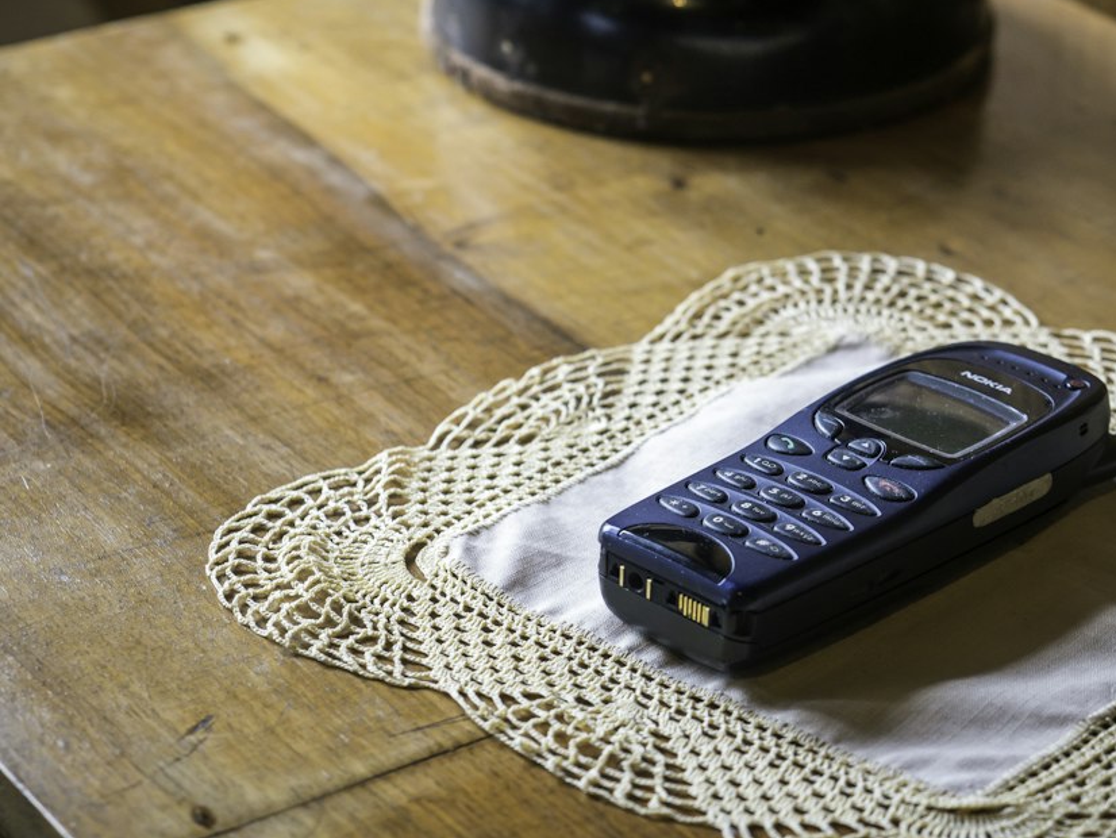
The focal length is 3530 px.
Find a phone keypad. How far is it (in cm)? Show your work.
Pixel: (793, 492)
Edges: (665, 507), (938, 464)
Size in pixels = sqrt((938 - 665)^2 + (507 - 464)^2) = 276 px
True size: about 6.5 cm
Distance from the camera = focal length * true size / size in pixels = 3530 * 6.5 / 276 = 83.1 cm
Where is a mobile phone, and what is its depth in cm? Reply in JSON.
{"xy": [861, 498], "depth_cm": 82.4}
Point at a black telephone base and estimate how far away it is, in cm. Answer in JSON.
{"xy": [720, 8], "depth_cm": 104.3}
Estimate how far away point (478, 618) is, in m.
0.824
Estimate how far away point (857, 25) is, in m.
1.051
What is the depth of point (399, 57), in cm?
111.8
